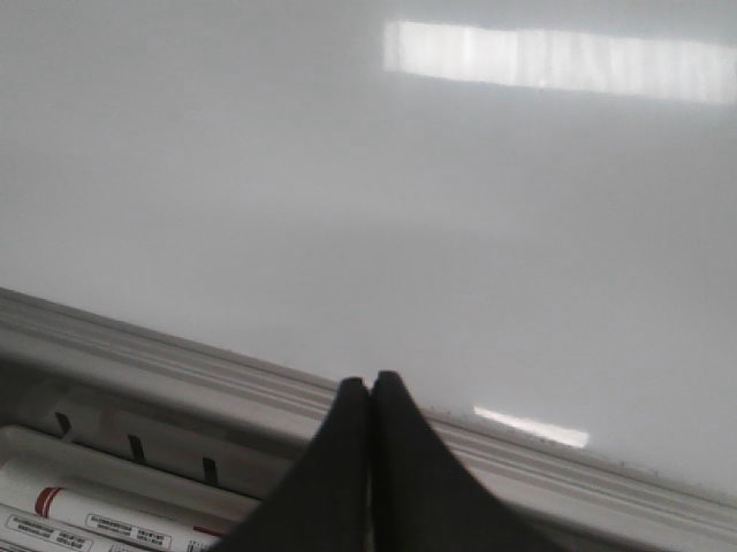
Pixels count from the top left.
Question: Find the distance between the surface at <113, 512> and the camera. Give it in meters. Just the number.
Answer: 0.28

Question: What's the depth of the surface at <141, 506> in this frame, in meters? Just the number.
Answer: 0.28

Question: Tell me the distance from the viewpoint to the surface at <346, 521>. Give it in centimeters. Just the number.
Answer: 7

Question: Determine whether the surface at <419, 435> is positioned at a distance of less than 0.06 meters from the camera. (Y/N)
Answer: N

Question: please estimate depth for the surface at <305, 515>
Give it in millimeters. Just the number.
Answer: 68

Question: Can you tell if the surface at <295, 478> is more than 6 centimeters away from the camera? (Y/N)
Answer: Y

